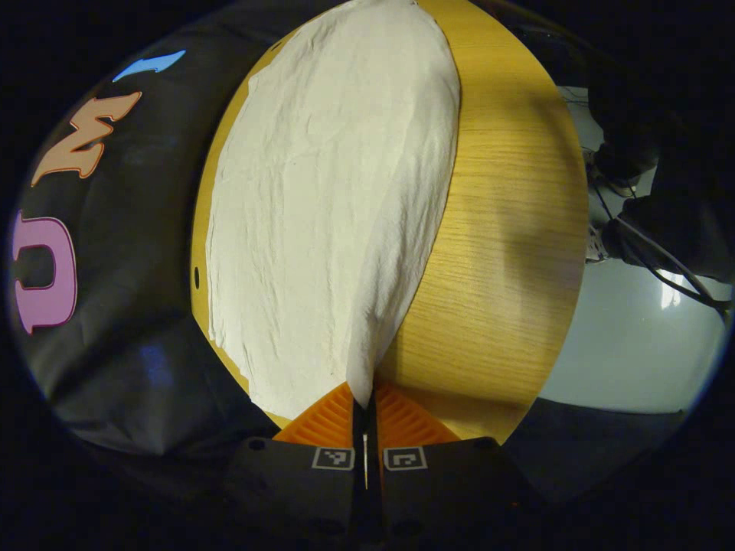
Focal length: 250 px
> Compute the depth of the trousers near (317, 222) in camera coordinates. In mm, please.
153 mm.
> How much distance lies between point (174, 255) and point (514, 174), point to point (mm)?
715 mm.
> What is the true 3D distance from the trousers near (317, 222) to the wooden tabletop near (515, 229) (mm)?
116 mm.
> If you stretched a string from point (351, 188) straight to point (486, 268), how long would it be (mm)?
87 mm.
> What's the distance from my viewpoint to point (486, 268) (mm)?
89 mm.
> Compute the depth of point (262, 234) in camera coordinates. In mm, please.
203 mm.
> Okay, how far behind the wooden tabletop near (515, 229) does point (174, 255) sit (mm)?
425 mm.
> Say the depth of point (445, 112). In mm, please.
85 mm.
